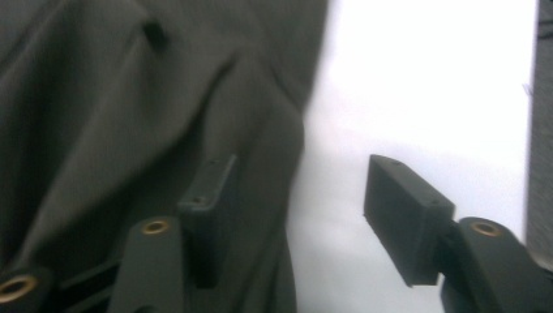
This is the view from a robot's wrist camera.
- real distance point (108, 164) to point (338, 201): 4.9 inches
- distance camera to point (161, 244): 2.4 inches
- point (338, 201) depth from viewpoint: 6.3 inches
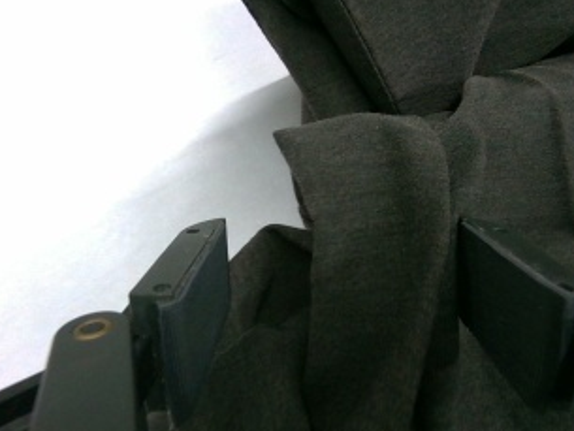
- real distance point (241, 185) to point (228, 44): 3.7 inches
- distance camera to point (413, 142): 3.6 inches
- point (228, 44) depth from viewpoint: 9.7 inches
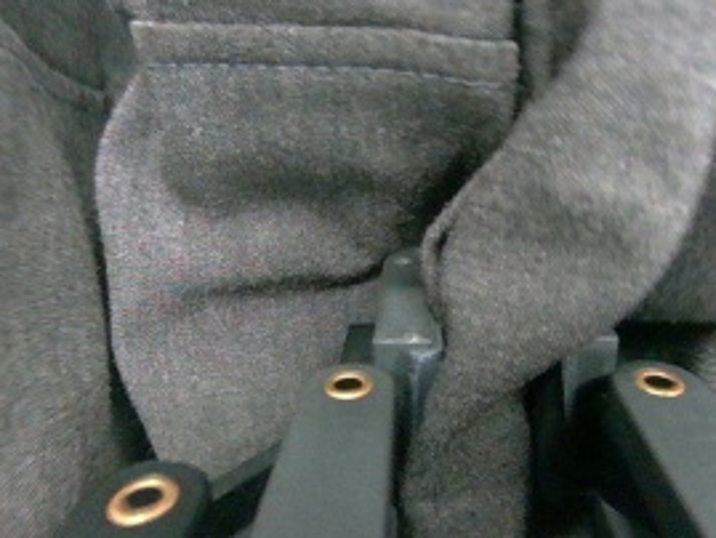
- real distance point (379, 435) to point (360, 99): 2.1 inches
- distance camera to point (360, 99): 3.6 inches
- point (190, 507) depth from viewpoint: 2.3 inches
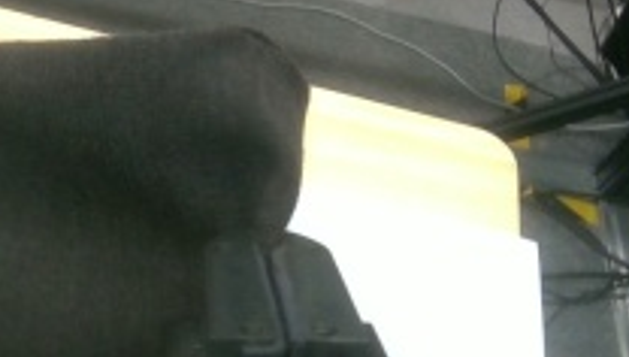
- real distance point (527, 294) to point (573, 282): 36.5 inches
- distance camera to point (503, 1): 71.5 inches
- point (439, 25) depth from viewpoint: 66.8 inches
